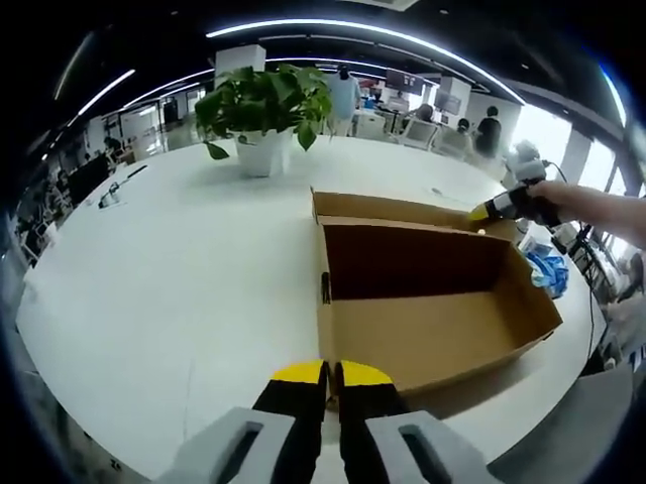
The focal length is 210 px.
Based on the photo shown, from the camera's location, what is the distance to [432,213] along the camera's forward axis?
373 millimetres

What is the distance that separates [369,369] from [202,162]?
0.790m

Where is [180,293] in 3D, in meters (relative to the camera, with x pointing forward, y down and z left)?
(0.229, 0.041, 0.204)

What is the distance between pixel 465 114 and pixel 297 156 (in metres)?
6.232

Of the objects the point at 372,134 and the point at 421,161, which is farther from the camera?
the point at 372,134

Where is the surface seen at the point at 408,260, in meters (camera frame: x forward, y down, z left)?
(0.233, -0.003, -0.086)

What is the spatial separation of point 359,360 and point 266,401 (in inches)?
5.65

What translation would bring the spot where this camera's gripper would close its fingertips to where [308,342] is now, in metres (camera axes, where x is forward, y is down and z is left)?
(0.087, 0.032, 0.023)

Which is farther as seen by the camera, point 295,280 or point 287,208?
point 287,208

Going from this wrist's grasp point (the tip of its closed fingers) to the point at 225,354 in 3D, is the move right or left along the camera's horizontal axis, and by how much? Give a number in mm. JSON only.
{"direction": "left", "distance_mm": 110}

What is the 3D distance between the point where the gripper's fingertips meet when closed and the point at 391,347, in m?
0.109

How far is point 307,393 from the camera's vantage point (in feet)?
0.246

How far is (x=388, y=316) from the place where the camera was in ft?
0.768

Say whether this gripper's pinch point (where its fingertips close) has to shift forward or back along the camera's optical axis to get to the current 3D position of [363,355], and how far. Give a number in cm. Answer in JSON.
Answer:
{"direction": "forward", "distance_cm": 7.3}

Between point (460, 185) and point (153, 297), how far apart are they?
2.968 feet

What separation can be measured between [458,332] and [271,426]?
9.68 inches

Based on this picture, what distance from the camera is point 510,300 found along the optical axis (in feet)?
0.763

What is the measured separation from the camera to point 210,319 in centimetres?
21.3

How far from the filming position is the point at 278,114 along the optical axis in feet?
1.135

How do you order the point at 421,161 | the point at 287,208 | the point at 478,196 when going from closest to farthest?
the point at 287,208
the point at 478,196
the point at 421,161

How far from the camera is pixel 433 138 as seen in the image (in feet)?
6.523

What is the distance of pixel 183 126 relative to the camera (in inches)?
133.59

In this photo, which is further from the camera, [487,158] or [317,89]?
[487,158]

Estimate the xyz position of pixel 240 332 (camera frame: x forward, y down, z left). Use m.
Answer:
(0.209, 0.075, 0.101)

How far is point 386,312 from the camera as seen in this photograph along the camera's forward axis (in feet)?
0.780

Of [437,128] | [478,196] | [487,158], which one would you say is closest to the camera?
[478,196]

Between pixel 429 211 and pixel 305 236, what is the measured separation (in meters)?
0.239
